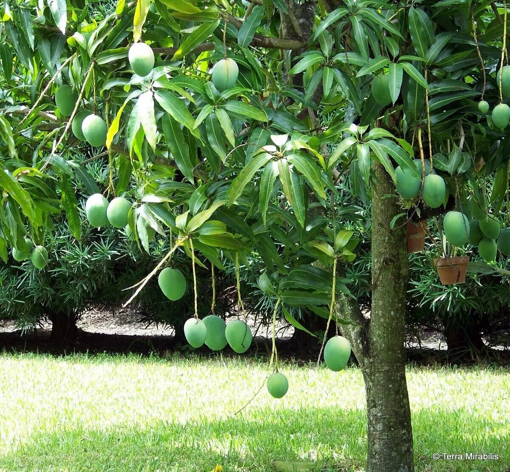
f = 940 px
[request] So how far away from us is the fruit stalk at x=330, y=311 in this picture?
[1] 1.43 meters
[2] 5.65 meters
[3] 2.85 meters
[reply] [3] 2.85 meters
[request] So how far away from us is the thin twig at x=70, y=117 in this picture?
[1] 0.57 meters
[2] 0.99 meters
[3] 1.71 meters
[4] 2.98 meters
[reply] [4] 2.98 meters
[request] So how far away from us is the long green leaf at x=178, y=146 in this picture?
[1] 1.80 meters
[2] 2.79 meters
[reply] [2] 2.79 meters
